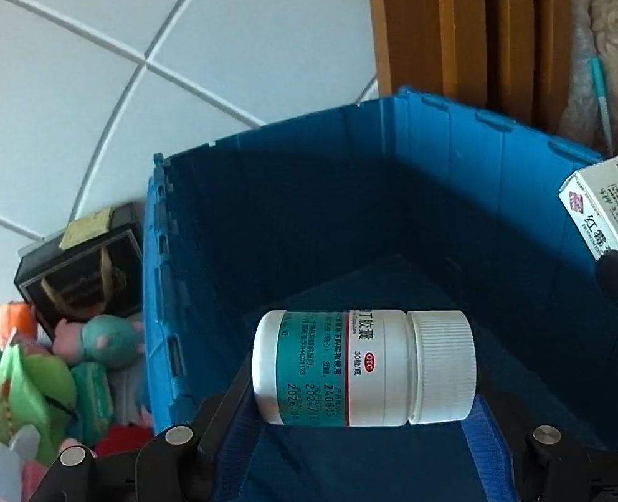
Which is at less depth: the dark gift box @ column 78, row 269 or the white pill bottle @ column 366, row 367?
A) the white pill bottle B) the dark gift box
A)
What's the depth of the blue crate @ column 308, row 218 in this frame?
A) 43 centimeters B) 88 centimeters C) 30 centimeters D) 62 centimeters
D)
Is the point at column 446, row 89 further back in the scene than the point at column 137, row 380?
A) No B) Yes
B)
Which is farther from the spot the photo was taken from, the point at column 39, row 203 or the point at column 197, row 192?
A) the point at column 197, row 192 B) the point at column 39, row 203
B)
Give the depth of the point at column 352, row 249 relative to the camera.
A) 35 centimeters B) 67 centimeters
B)
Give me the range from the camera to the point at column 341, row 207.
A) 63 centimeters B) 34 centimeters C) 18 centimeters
A)
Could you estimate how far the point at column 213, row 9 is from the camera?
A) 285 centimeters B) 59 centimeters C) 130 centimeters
B)
